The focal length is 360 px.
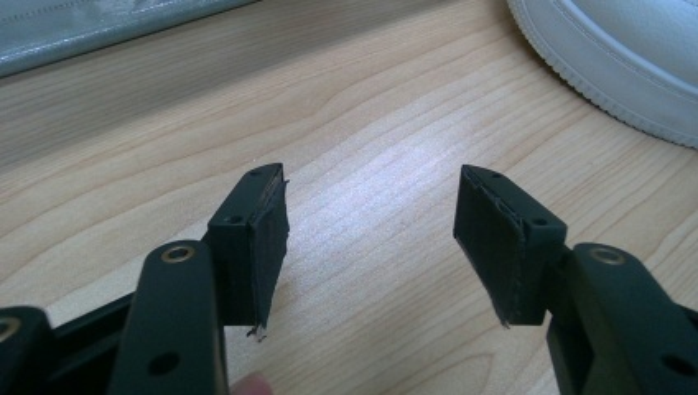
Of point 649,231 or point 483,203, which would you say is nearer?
point 483,203

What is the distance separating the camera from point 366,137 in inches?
6.41

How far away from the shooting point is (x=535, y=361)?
0.432 feet

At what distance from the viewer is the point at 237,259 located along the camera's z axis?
7.6cm

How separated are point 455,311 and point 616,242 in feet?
0.28

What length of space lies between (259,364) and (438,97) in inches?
5.62

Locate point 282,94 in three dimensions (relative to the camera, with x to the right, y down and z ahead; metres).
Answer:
(-0.031, -0.048, 0.166)

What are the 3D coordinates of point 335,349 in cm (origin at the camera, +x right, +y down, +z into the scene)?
(-0.5, 5.3, 12.4)

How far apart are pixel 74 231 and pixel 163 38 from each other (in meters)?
0.10

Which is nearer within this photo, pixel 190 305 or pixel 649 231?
pixel 190 305

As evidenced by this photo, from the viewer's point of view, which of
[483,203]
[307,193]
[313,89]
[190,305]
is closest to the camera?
[190,305]

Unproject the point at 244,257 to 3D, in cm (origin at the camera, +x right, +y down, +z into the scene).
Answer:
(-2.2, 1.3, 7.6)

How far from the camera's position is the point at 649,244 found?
0.16m

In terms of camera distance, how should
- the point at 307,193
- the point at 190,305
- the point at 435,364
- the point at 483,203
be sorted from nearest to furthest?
the point at 190,305
the point at 483,203
the point at 435,364
the point at 307,193

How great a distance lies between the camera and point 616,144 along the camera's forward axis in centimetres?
18.3

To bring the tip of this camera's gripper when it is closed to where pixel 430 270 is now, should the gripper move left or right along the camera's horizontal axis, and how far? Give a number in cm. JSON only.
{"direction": "right", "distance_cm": 2.7}

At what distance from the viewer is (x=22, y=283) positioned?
0.12 meters

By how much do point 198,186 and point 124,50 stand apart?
0.08m

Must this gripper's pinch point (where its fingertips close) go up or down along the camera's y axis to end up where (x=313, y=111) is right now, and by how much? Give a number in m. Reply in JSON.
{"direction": "up", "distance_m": 0.035}

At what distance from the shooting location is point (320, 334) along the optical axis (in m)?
0.12

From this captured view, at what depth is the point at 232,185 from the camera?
144 mm

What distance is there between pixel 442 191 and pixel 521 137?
0.06m

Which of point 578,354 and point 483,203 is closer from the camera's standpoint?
point 578,354

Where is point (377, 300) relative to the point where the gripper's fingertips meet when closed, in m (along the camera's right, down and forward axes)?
(0.006, 0.043, 0.025)

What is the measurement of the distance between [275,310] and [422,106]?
116 millimetres

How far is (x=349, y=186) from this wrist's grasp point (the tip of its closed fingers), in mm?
44

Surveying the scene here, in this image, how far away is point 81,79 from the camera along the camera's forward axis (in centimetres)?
15.4
